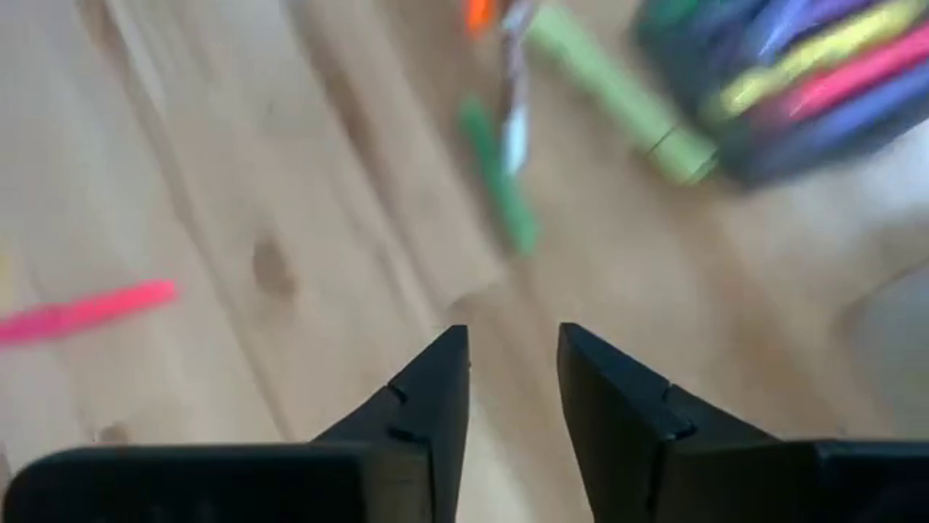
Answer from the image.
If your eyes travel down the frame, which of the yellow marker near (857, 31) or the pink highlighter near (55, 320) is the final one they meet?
the pink highlighter
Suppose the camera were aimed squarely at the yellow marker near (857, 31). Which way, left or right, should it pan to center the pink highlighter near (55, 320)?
left
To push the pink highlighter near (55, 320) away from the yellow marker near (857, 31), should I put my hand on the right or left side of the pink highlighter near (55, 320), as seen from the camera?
right
